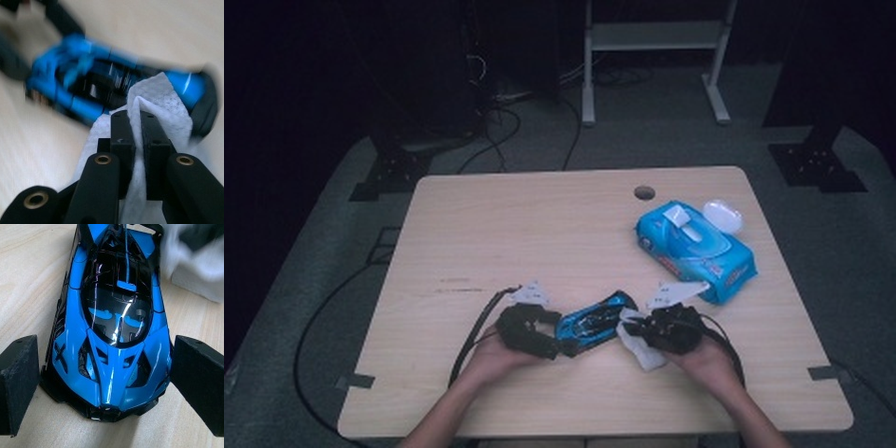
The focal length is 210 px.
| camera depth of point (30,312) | 12.3 cm |
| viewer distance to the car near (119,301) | 10.1 cm |
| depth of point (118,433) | 10.6 cm |
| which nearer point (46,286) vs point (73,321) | Point (73,321) |
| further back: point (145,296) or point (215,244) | Point (215,244) |
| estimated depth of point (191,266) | 15.0 cm |
